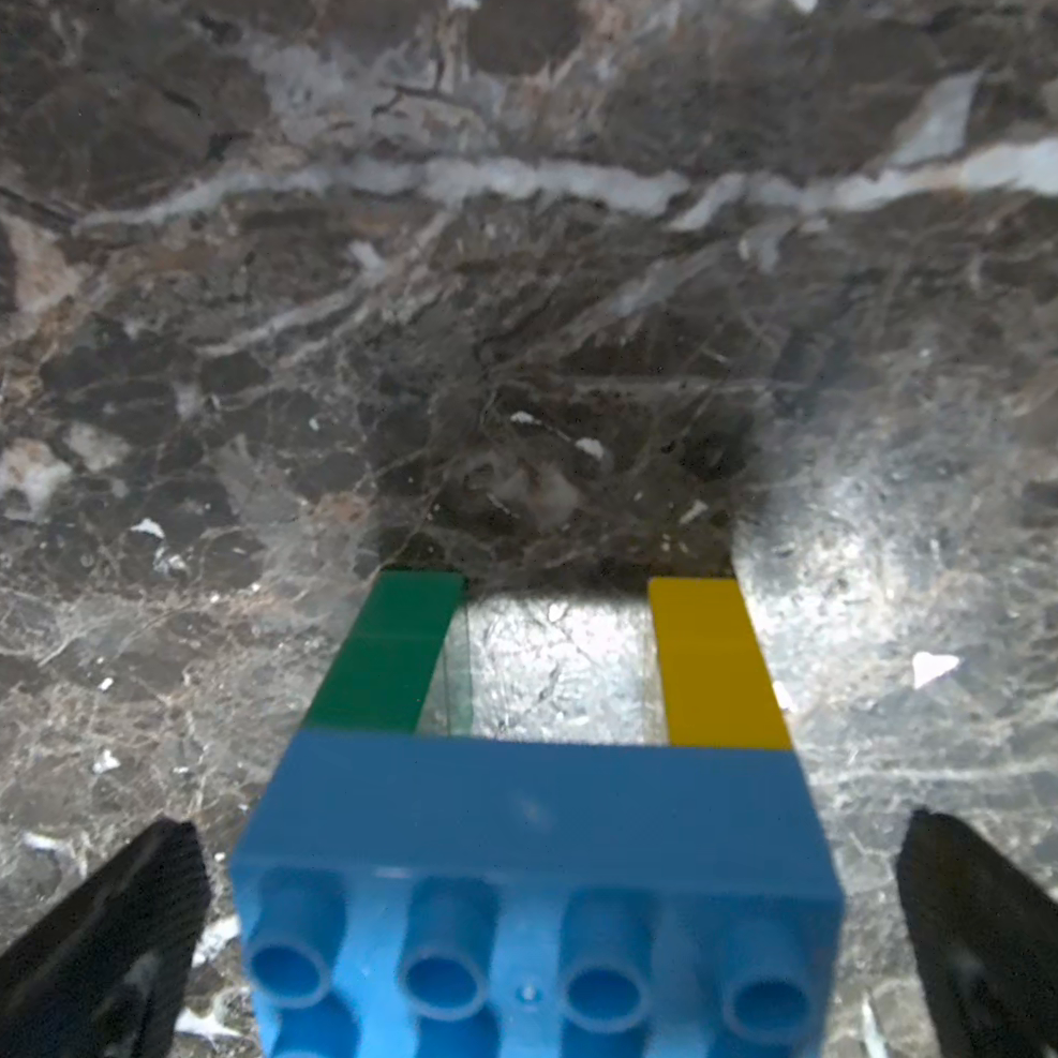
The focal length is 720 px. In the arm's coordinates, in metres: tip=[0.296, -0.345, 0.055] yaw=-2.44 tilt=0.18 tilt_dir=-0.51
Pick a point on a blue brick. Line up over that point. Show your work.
Blue brick: at (534, 819)
Where the gripper would land: (541, 846)
Error right in the picture ≈ 0.000 m
Error up in the picture ≈ 0.016 m
Picture right, in the arm's axes = (cos(yaw), sin(yaw)) = (cos(-2.44), sin(-2.44)) = (-0.764, -0.645)
Picture up, in the arm's axes = (-sin(yaw), cos(yaw)) = (0.645, -0.764)
Move = error right · picture right + error up · picture up = 0.000 · (-0.764, -0.645) + 0.016 · (0.645, -0.764) = (0.010, -0.012) m
Goal = tip + move = (0.296, -0.345) + (0.010, -0.012) = (0.306, -0.357) m
Distance to move = √(0.010² + (-0.012)²) = 0.016 m
Lined up to begin with (within 0.02 m)? 0.016 < 0.02, so yes
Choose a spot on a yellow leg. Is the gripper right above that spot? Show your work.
Yellow leg: at (716, 669)
Where the gripper would land: (541, 846)
Error right in the picture ≈ 0.025 m
Error up in the picture ≈ 0.017 m
Picture right, in the arm's axes = (cos(yaw), sin(yaw)) = (cos(-2.44), sin(-2.44)) = (-0.764, -0.645)
Picture up, in the arm's axes = (-sin(yaw), cos(yaw)) = (0.645, -0.764)
Move = error right · picture right + error up · picture up = 0.025 · (-0.764, -0.645) + 0.017 · (0.645, -0.764) = (-0.008, -0.029) m
Goal = tip + move = (0.296, -0.345) + (-0.008, -0.029) = (0.288, -0.374) m
Distance to move = √((-0.008)² + (-0.029)²) = 0.030 m
Lined up (within 0.02 m)? 0.030 ≥ 0.02, so no
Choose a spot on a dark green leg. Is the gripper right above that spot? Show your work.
Dark green leg: at (389, 664)
Where the gripper would land: (541, 846)
Error right in the picture ≈ -0.023 m
Error up in the picture ≈ 0.017 m
Picture right, in the arm's axes = (cos(yaw), sin(yaw)) = (cos(-2.44), sin(-2.44)) = (-0.764, -0.645)
Picture up, in the arm's axes = (-sin(yaw), cos(yaw)) = (0.645, -0.764)
Move = error right · picture right + error up · picture up = -0.023 · (-0.764, -0.645) + 0.017 · (0.645, -0.764) = (0.029, 0.002) m
Goal = tip + move = (0.296, -0.345) + (0.029, 0.002) = (0.325, -0.343) m
Distance to move = √(0.029² + 0.002²) = 0.029 m
Lined up (within 0.02 m)? 0.029 ≥ 0.02, so no
